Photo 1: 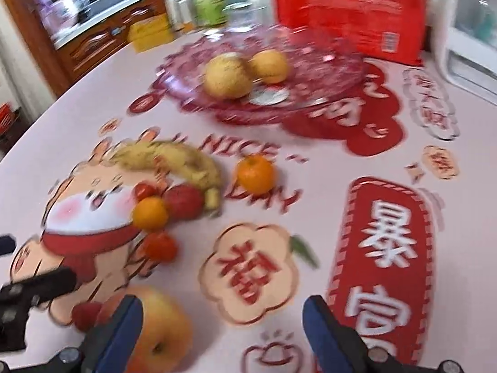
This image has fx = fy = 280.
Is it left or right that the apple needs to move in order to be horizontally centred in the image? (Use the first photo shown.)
right

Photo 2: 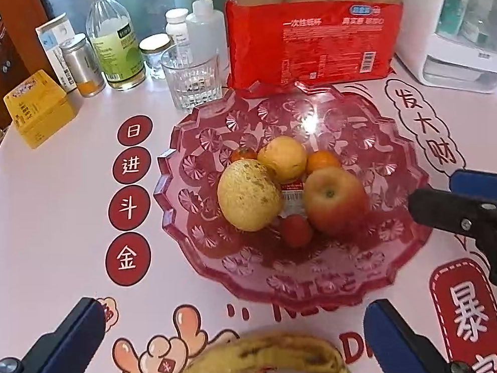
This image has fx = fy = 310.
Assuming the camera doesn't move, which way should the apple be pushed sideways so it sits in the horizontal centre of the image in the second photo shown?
left

